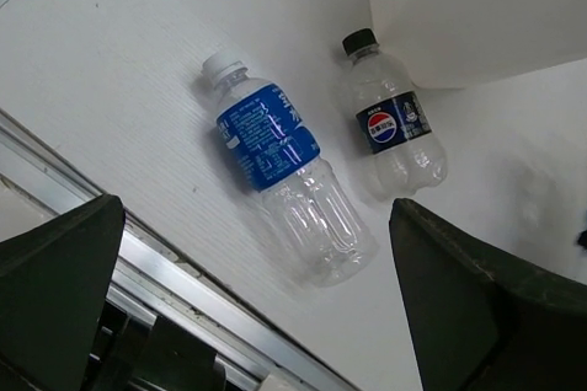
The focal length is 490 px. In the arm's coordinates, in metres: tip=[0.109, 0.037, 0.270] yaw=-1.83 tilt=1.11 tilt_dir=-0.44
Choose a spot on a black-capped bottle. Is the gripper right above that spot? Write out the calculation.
Black-capped bottle: at (391, 129)
Spot straight below the gripper: (157, 231)
Offset right in the image ≈ 0.190 m
Offset up in the image ≈ 0.089 m
Image right, in the arm's axes = (cos(yaw), sin(yaw)) = (cos(-1.83), sin(-1.83)) = (-0.256, -0.967)
Image up, in the arm's axes = (-sin(yaw), cos(yaw)) = (0.967, -0.256)
Move = offset right * image right + offset up * image up = 0.190 * (-0.256, -0.967) + 0.089 * (0.967, -0.256) = (0.037, -0.207) m
Goal = tip + move = (0.109, 0.037) + (0.037, -0.207) = (0.146, -0.170) m
Distance to move = sqrt(0.037^2 + (-0.207)^2) = 0.210 m
Lined up (within 0.02 m)? 0.210 >= 0.02, so no
